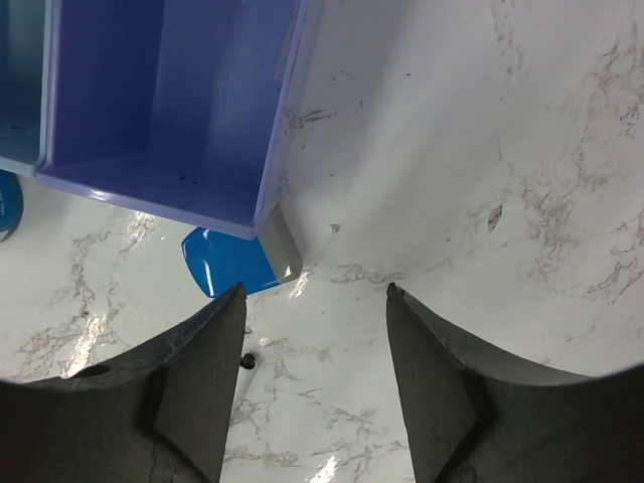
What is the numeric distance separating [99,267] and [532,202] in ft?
0.779

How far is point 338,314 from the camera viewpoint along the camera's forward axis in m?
0.221

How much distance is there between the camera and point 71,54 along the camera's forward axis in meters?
0.130

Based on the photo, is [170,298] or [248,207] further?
[170,298]

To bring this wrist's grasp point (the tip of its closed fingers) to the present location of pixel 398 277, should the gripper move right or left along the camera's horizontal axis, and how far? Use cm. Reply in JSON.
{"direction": "right", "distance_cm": 4.4}

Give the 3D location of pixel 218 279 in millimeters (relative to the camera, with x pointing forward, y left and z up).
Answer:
(197, 51, -18)

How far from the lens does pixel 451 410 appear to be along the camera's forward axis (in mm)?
78

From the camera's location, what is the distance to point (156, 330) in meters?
0.234

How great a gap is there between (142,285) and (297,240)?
9.5cm

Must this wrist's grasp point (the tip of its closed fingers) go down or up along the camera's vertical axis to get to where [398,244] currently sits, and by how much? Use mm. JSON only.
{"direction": "up", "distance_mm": 20}

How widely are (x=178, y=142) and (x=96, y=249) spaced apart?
0.081 m

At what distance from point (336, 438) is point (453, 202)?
16.2 centimetres

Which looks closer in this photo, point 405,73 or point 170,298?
point 405,73

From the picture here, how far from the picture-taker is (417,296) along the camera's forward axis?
0.214m

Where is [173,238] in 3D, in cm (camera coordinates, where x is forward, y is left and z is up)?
(21.6, 8.1, 0.2)

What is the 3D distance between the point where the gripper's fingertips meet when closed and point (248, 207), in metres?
0.042

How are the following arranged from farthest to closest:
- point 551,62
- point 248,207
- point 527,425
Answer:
1. point 551,62
2. point 248,207
3. point 527,425

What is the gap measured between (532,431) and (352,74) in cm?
16.8

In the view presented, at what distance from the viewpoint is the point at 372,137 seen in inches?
7.55

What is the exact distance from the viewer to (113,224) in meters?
0.216

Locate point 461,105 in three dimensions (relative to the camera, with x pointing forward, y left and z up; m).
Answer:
(0.184, -0.066, 0.065)

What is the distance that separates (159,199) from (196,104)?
0.264 ft

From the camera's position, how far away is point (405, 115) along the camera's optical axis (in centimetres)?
18.8

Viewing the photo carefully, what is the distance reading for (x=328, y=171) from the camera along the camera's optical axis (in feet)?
0.651

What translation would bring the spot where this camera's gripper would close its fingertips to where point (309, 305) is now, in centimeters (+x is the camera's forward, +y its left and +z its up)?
(7.2, 0.4, -1.5)

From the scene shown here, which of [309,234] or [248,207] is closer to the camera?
[248,207]

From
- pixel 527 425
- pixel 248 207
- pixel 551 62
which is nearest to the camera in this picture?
pixel 527 425
